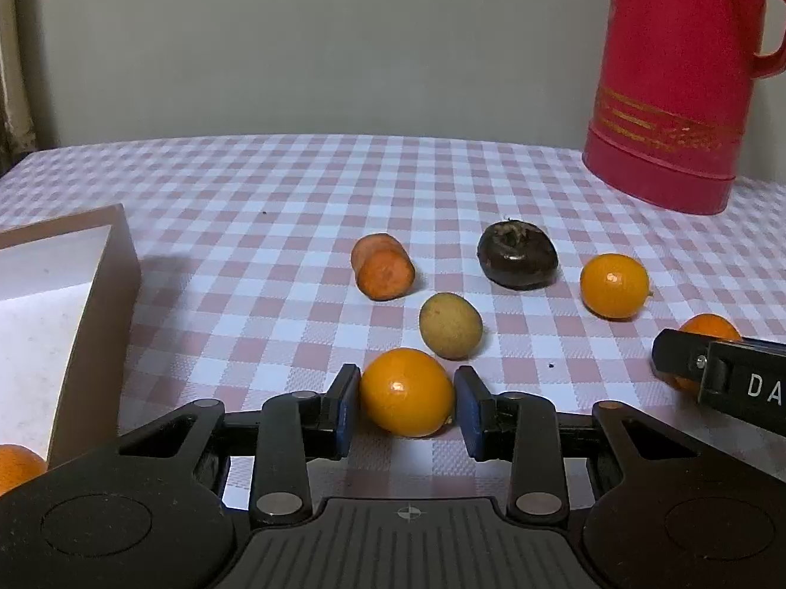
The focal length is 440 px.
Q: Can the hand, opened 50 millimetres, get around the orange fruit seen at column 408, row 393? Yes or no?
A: Yes.
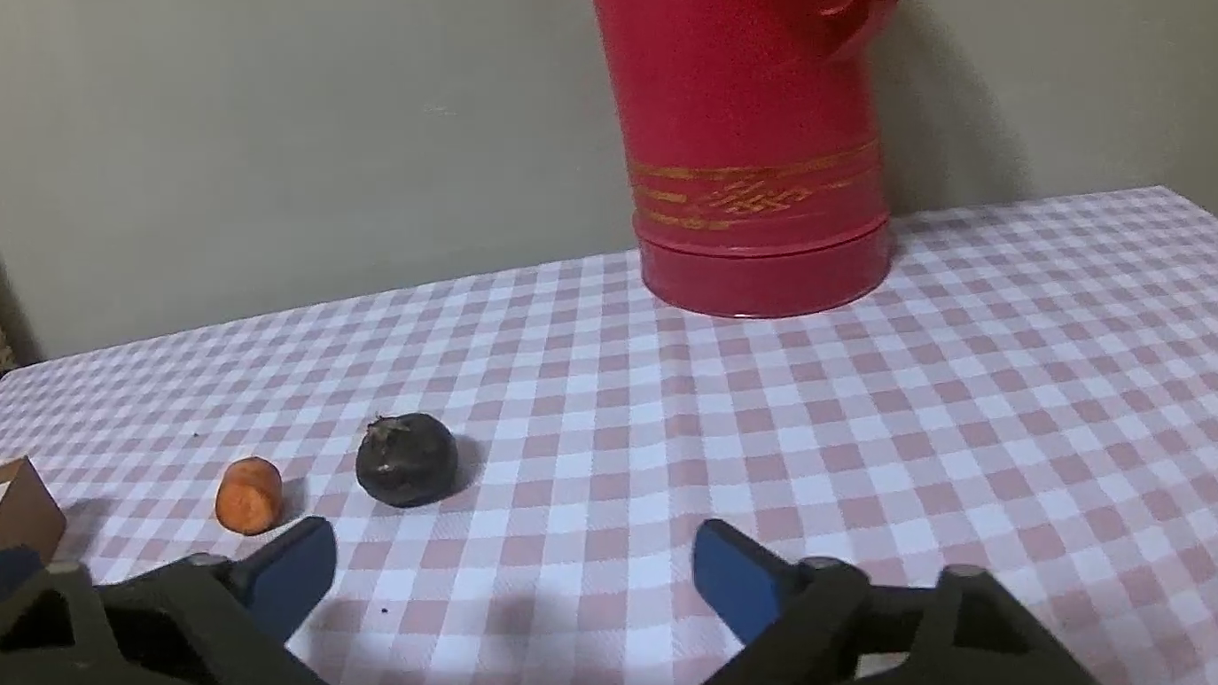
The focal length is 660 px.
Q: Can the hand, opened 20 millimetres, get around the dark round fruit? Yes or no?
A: No.
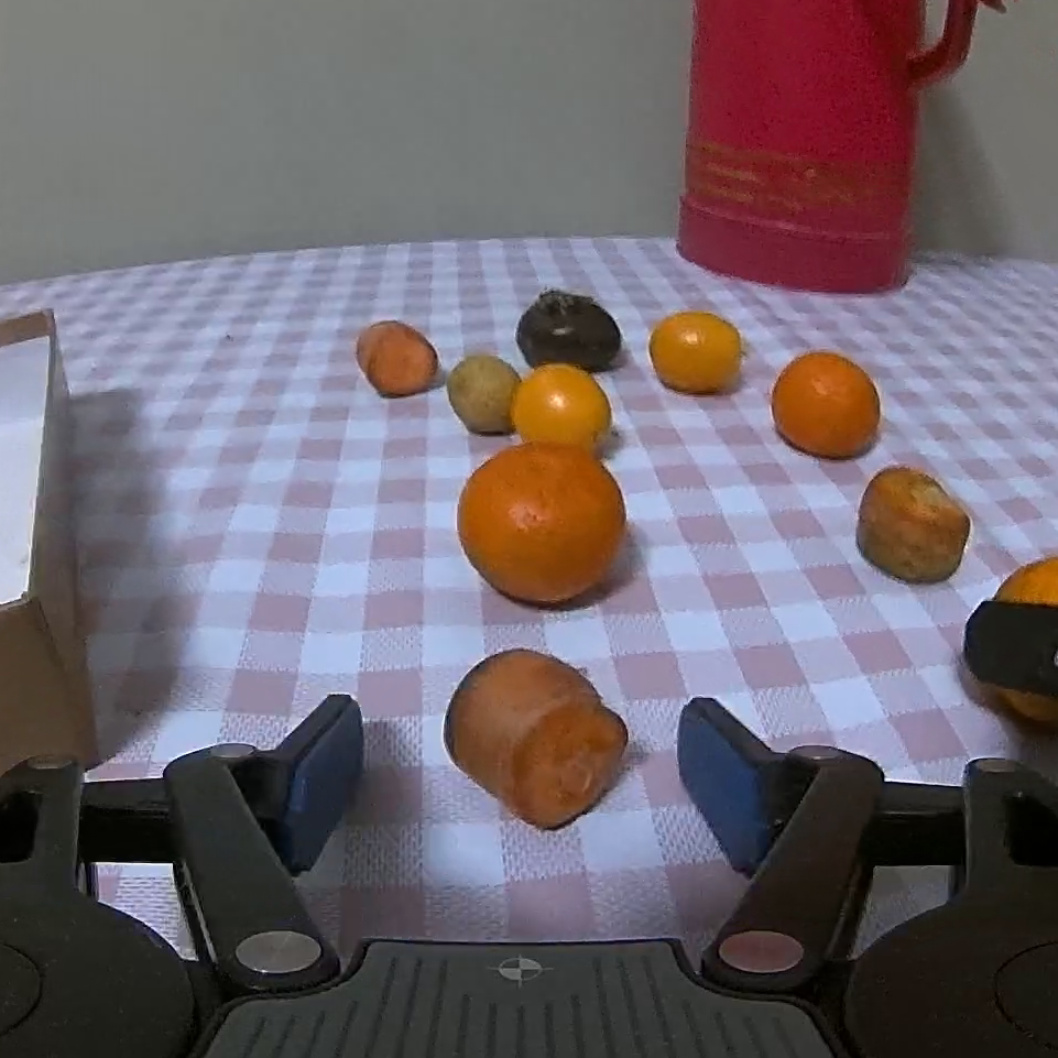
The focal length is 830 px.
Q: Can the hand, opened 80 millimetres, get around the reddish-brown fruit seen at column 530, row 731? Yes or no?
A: Yes.
